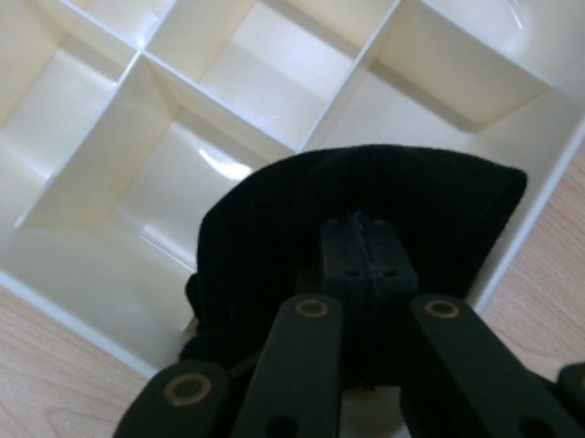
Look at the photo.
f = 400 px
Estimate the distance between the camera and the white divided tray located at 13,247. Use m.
around 0.107 m
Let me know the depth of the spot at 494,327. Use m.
around 0.167 m
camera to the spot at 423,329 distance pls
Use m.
around 0.064 m
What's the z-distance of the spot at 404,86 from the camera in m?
around 0.170 m
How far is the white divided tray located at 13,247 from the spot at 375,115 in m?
around 0.136 m
